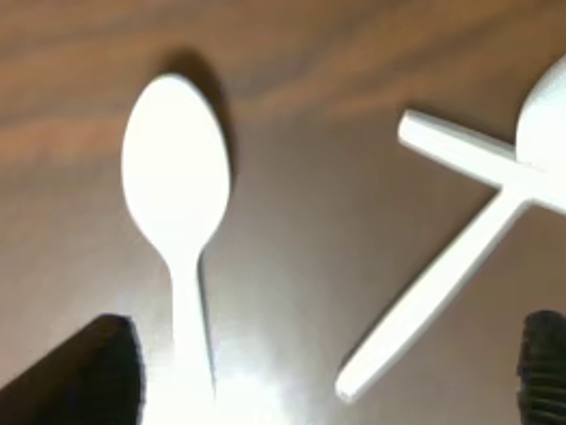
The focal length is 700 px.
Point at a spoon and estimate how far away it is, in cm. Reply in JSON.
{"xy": [173, 139], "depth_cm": 25.7}
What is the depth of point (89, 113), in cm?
26.3
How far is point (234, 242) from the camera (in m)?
0.265
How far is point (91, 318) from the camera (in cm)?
26.9
